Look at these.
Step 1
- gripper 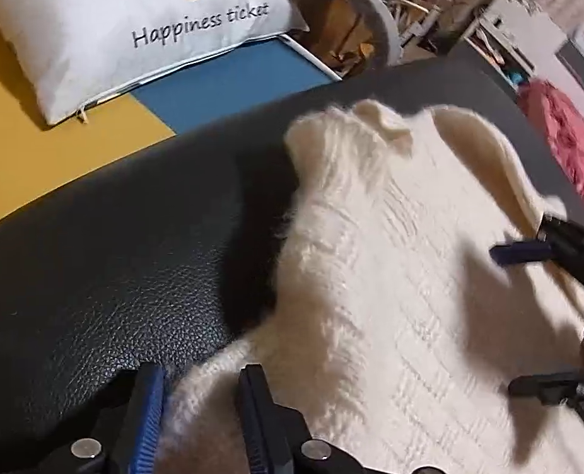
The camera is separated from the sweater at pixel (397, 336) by 6.0 in.
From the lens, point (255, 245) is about 6.4 in away.
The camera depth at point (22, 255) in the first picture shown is 4.5 in.
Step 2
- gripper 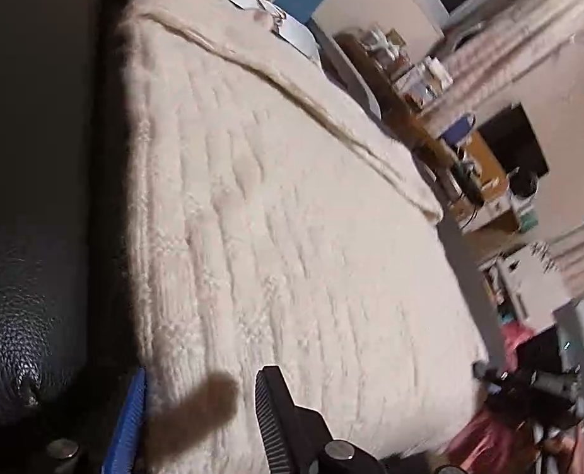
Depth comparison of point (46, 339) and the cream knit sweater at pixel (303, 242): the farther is the cream knit sweater at pixel (303, 242).
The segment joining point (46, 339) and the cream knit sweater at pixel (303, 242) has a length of 5.1 in.
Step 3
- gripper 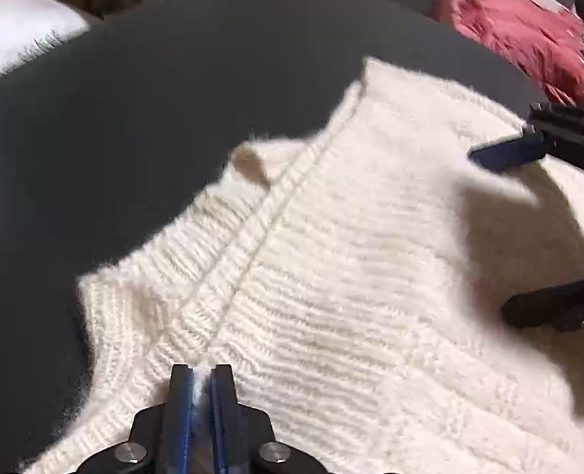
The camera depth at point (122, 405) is 4.0 in.
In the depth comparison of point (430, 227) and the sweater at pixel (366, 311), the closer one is the sweater at pixel (366, 311).
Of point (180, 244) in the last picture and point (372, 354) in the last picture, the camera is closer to point (372, 354) in the last picture.
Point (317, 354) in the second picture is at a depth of 6.2 in.
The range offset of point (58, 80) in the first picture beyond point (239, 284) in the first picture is 7.7 in.
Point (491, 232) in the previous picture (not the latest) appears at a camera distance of 111.0 in.
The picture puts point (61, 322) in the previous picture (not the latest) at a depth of 3.8 in.
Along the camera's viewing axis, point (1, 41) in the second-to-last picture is 5.2 in out.
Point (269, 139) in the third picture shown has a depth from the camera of 9.3 in.
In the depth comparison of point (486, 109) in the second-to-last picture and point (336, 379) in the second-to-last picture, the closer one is point (336, 379) in the second-to-last picture.
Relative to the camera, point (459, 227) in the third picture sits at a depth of 6.7 in.
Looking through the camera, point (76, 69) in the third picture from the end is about 13.9 in away.
